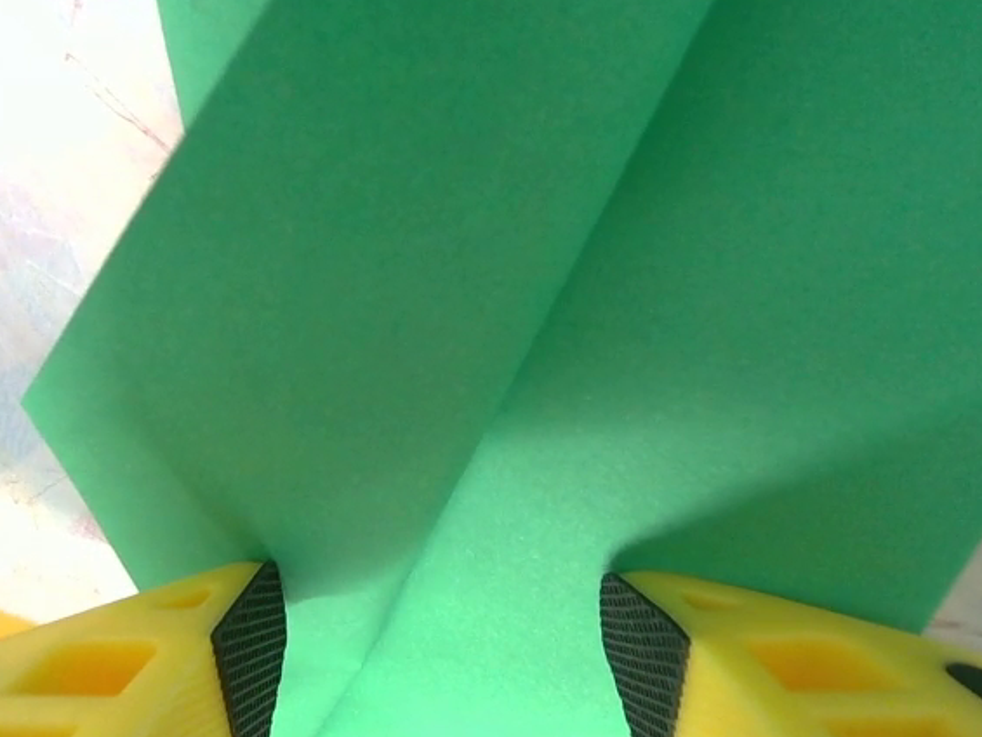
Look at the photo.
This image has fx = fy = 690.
<question>Tell me the gap between the fingertips and the green sheet at pixel x=755, y=397.</question>
<answer>approx. 48 millimetres</answer>
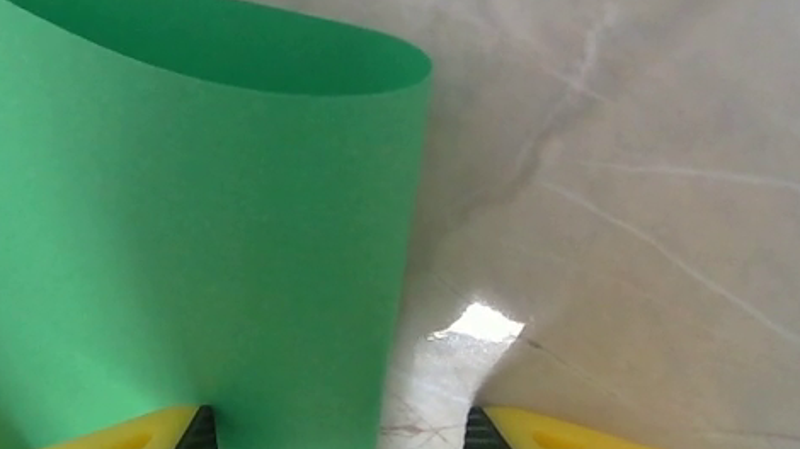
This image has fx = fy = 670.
<question>Tell me the gap between the fingertips and the green paper sheet at pixel x=162, y=176.</question>
<answer>approx. 44 millimetres</answer>
